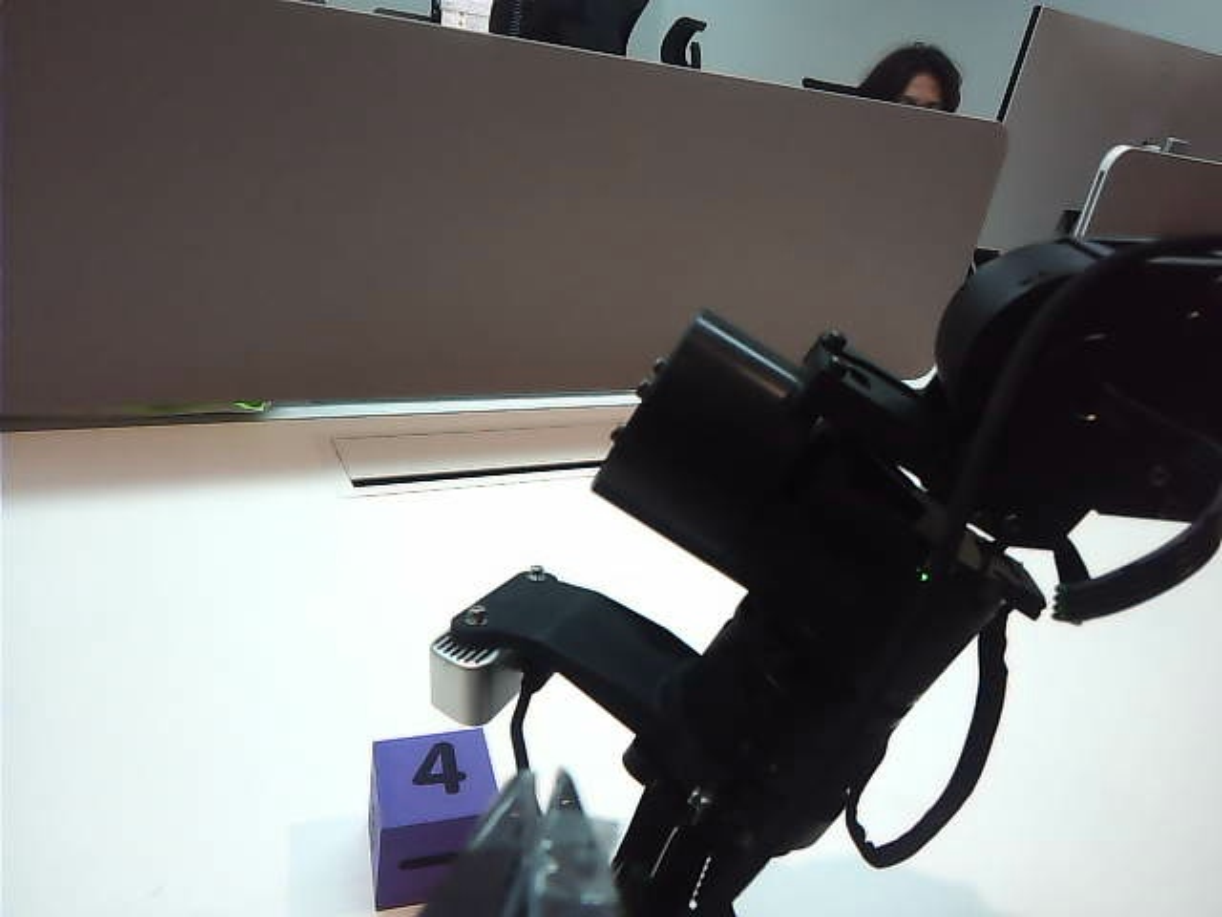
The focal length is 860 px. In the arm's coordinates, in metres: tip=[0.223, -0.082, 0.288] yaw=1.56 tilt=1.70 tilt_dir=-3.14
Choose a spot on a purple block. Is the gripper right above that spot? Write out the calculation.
Purple block: at (434, 788)
Going straight down, the gripper lands: below the image
Error right in the image ≈ -0.052 m
Error up in the image ≈ 0.223 m
Image right, in the arm's axes = (cos(yaw), sin(yaw)) = (cos(1.56), sin(1.56)) = (0.011, 1.000)
Image up, in the arm's axes = (-sin(yaw), cos(yaw)) = (-1.000, 0.011)
Move = error right × image right + error up × image up = -0.052 × (0.011, 1.000) + 0.223 × (-1.000, 0.011) = (-0.224, -0.050) m
Target = tip + move = (0.223, -0.082) + (-0.224, -0.050) = (-0.001, -0.132) m
Distance to move = √((-0.224)² + (-0.050)²) = 0.230 m
Lined up (within 0.02 m)? 0.230 ≥ 0.02, so no
